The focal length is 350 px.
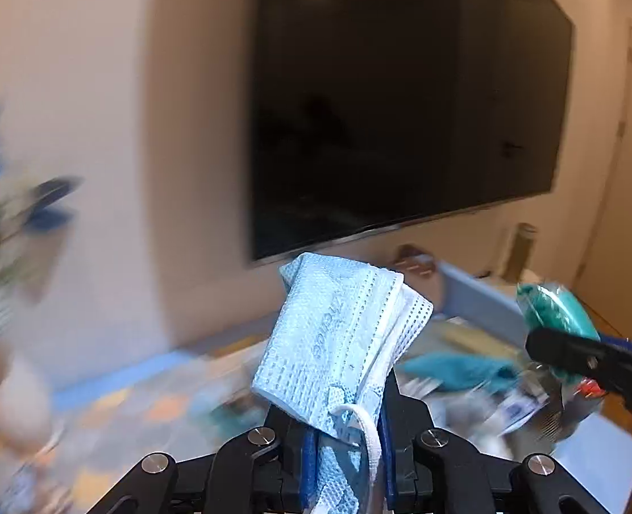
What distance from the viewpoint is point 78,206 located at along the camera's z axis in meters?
0.314

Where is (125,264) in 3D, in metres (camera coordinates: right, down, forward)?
(-0.229, 0.005, 0.375)

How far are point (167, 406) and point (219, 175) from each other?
28.5cm

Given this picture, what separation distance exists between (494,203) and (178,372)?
64.9 centimetres

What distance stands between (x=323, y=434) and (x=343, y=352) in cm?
2.3

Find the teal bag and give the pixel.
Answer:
(555, 307)

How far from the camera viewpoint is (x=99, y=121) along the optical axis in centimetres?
29.3

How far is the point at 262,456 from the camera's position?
0.230 feet

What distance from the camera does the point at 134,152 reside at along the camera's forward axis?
0.331 metres

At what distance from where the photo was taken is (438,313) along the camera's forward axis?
56.6cm

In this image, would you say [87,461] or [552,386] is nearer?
[87,461]

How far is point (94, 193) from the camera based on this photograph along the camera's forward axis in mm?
320

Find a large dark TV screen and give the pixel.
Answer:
[396, 88]

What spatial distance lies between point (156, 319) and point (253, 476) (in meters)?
0.416

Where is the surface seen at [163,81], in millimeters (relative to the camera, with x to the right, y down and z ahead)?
(-165, -189, 315)

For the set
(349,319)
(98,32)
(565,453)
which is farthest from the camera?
(565,453)

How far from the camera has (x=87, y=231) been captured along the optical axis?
33.1cm

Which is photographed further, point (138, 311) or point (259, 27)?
point (138, 311)

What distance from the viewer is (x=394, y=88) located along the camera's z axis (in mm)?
384
